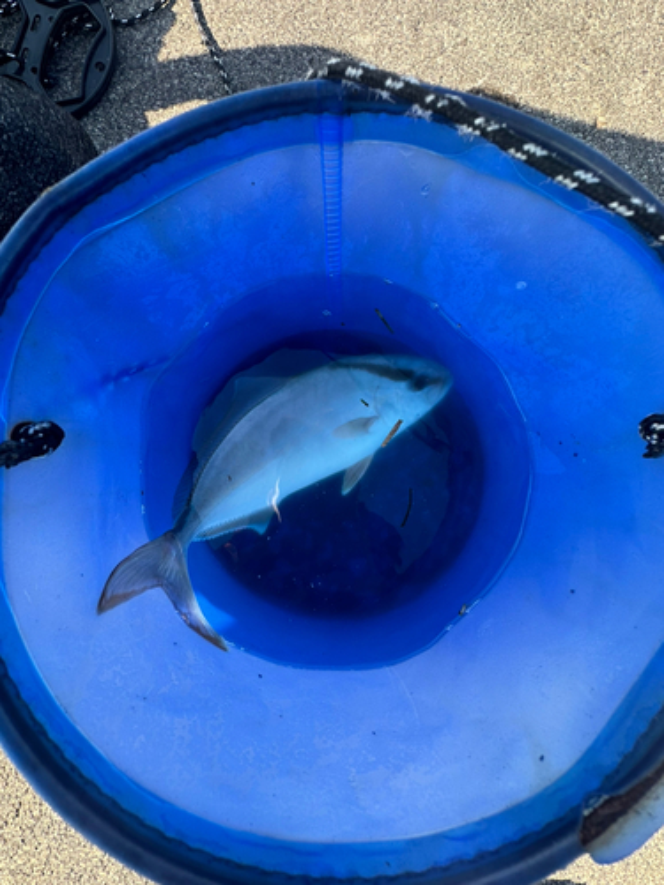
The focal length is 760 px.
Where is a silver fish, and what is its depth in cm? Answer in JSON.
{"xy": [278, 461], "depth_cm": 44.8}
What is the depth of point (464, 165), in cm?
35.8
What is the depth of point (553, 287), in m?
0.393
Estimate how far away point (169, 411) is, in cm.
46.8
